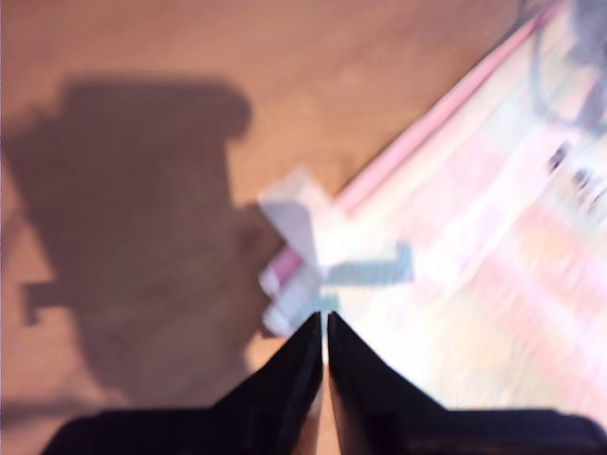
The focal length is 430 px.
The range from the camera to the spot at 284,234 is 21.5 cm.
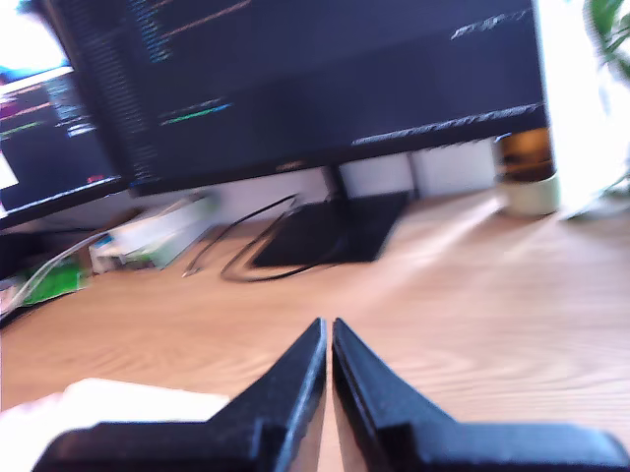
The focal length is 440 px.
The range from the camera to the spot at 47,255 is 77.2 cm.
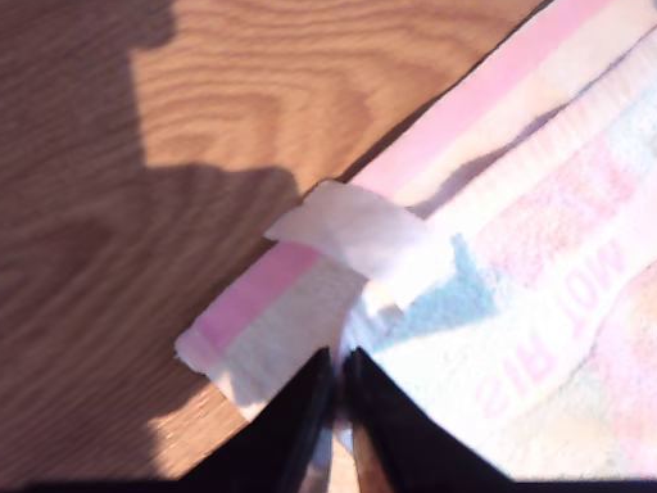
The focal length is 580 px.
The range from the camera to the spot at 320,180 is 18.1 cm.
